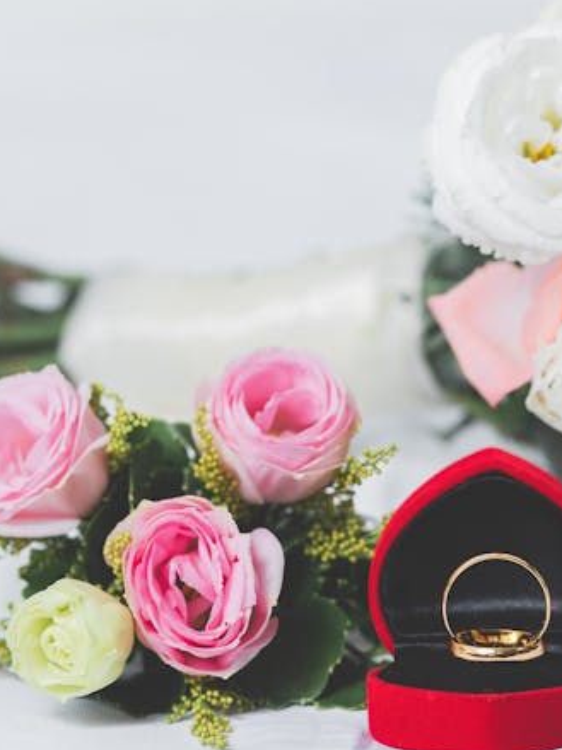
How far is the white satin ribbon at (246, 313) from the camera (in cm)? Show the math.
Edges: (61, 365), (420, 325)
Real span ≈ 11.0 cm
Apparent span = √((420 - 61)² + (365 - 325)²) = 361 px
Focal length ≈ 2240 px
Distance from the camera = focal length · real span / apparent span = 2240 · 11.0 / 361 = 68.3 cm
